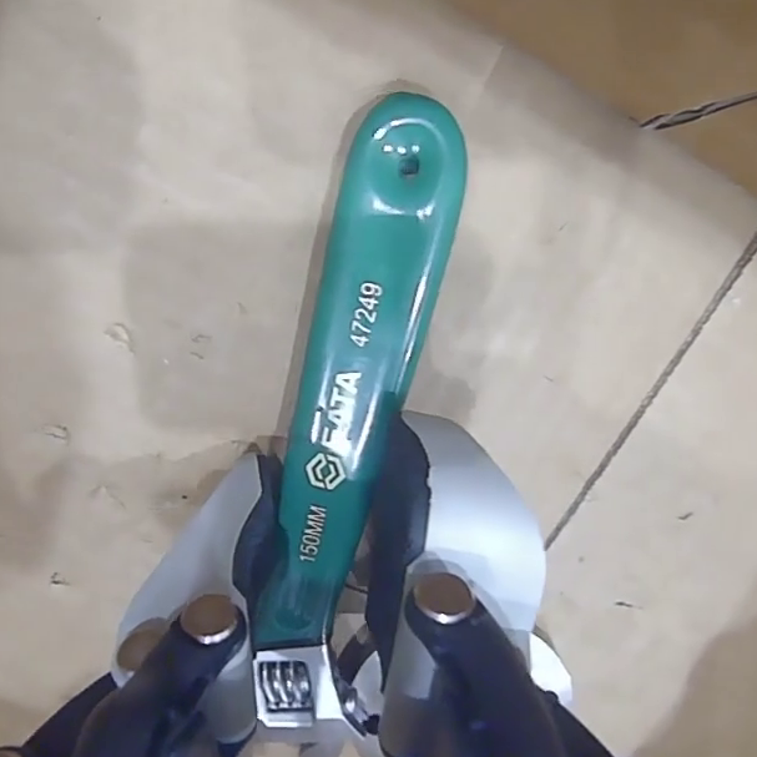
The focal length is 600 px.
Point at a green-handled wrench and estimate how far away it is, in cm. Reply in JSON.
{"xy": [403, 182], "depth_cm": 10.0}
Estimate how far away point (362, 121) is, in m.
0.10
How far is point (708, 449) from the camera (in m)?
0.13
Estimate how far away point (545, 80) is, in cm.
10.3
